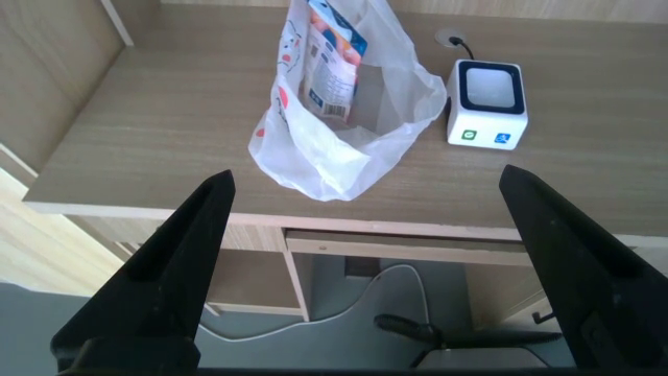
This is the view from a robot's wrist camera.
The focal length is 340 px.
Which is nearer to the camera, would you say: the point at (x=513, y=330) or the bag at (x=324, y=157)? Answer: bag at (x=324, y=157)
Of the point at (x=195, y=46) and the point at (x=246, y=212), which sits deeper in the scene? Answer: point at (x=195, y=46)
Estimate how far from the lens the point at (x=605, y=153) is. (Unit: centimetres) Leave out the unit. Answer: 46.0
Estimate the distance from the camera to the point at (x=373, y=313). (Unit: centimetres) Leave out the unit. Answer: 99.4
